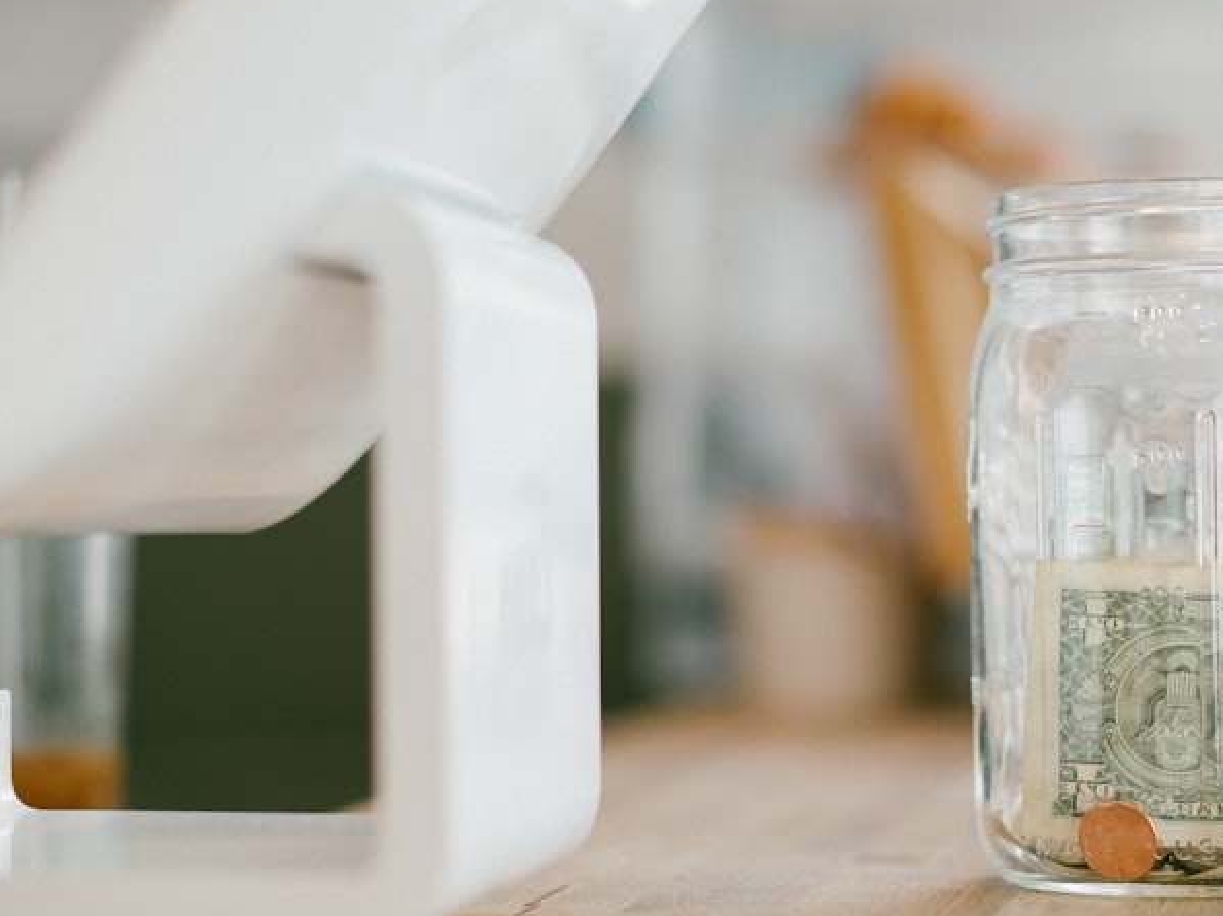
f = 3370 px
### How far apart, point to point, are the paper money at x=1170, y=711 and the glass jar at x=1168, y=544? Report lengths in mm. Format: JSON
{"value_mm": 47}

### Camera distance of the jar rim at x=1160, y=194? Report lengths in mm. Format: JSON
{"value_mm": 829}

